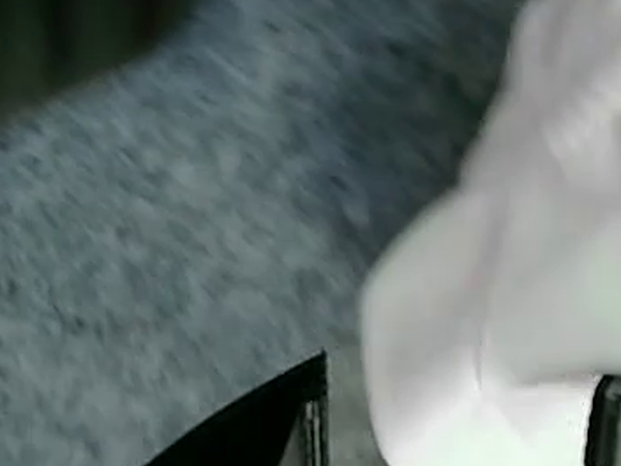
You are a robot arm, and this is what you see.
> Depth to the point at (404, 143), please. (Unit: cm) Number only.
15.2
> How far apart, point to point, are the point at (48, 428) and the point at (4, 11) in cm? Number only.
8.5
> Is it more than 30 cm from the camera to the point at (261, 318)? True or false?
false
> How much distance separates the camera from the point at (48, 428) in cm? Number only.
17.3
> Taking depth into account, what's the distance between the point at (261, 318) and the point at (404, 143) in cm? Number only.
4.6
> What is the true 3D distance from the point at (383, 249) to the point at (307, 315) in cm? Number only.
2.1
